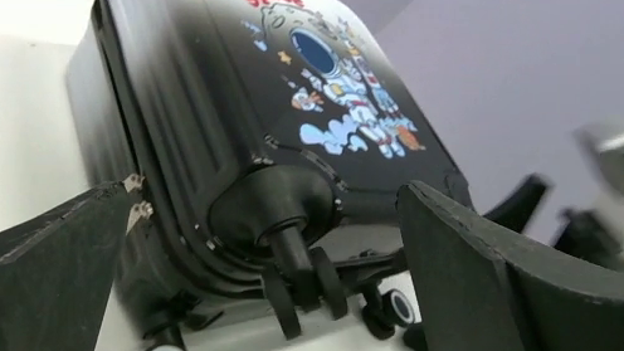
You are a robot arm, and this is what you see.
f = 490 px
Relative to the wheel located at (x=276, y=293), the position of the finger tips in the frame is higher.
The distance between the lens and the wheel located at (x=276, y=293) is 344 mm.
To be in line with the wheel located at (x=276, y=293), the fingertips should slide 2 mm right.
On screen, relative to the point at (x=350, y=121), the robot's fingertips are lower.
